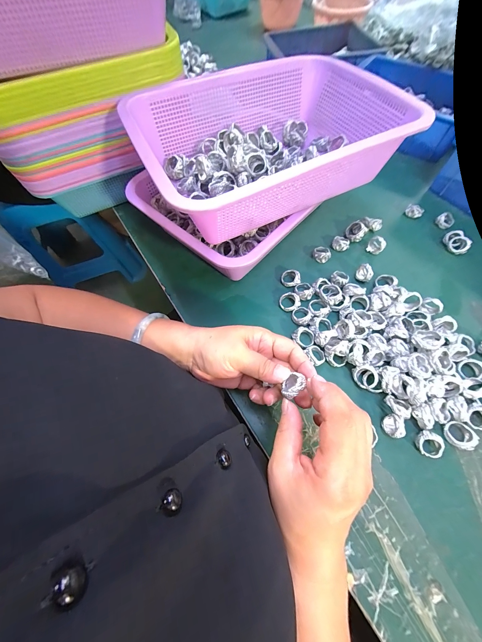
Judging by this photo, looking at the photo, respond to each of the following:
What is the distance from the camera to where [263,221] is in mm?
279

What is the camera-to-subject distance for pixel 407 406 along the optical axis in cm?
26.3

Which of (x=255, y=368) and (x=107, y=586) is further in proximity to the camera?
(x=255, y=368)

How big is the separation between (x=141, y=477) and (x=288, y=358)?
155 millimetres

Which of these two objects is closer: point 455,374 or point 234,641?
point 234,641

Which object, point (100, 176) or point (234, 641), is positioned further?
point (100, 176)

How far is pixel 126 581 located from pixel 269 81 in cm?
50.9

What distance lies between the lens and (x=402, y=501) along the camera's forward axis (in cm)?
24.1

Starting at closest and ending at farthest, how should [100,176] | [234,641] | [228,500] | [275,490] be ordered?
[234,641] → [228,500] → [275,490] → [100,176]

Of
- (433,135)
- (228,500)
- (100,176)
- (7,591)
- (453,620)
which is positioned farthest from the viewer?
(433,135)

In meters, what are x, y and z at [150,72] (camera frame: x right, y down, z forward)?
(-0.111, -0.305, 0.295)

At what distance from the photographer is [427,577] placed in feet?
0.711

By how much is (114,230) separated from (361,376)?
3.696ft

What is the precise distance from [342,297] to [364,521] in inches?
9.70

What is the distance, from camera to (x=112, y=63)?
269 millimetres

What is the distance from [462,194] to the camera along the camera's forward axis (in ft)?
1.343

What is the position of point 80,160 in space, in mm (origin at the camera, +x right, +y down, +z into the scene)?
(-218, -218, 327)

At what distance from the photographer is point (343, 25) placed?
2.039 ft

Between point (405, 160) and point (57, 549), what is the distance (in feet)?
2.187

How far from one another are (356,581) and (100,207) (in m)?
0.585

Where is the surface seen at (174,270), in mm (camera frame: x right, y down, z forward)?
(-101, -76, 365)

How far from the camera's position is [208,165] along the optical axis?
11.11 inches

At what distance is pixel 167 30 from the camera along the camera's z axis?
0.297 metres
